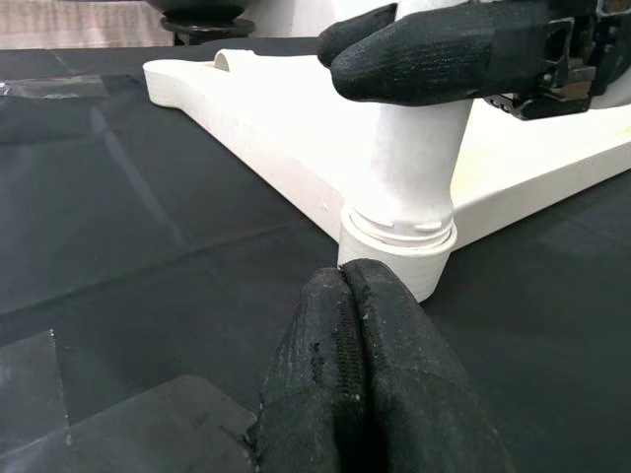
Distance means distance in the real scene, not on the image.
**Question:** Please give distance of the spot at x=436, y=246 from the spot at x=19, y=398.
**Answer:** 17.0 centimetres.

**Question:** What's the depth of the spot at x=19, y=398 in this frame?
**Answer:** 14.2 centimetres.

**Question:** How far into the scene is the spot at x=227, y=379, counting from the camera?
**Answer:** 15.5 centimetres.

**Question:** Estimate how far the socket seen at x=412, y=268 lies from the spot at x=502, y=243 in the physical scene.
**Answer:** 10.1 centimetres.

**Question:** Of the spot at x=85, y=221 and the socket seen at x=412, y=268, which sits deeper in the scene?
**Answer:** The spot at x=85, y=221.

